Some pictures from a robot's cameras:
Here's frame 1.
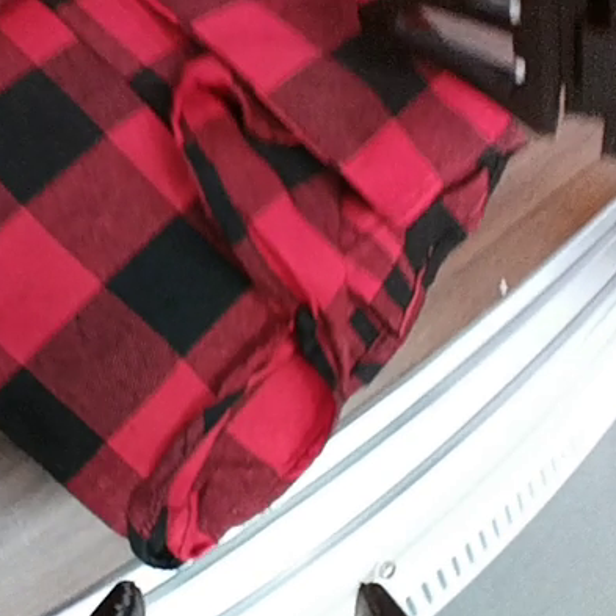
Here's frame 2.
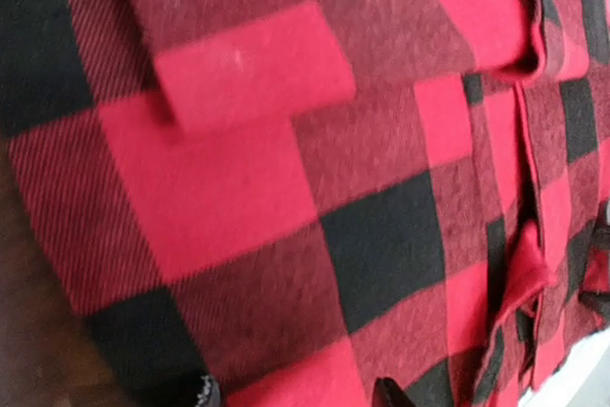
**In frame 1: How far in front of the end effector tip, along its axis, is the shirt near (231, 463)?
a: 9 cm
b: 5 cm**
a

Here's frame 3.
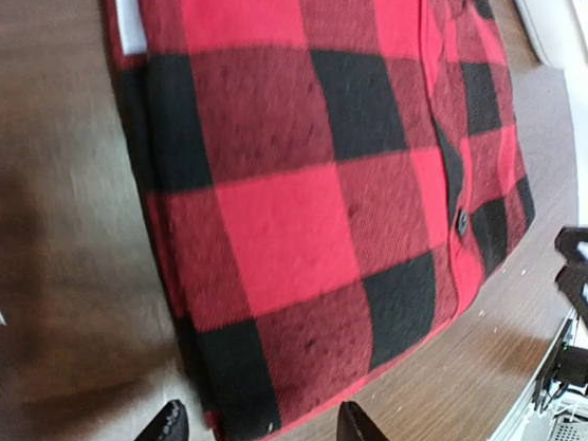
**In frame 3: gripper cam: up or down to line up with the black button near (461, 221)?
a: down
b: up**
b

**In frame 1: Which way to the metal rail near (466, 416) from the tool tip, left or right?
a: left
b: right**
b

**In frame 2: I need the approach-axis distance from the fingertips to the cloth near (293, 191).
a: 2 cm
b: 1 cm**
a

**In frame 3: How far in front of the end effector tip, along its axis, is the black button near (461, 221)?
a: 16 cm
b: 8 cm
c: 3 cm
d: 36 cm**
b

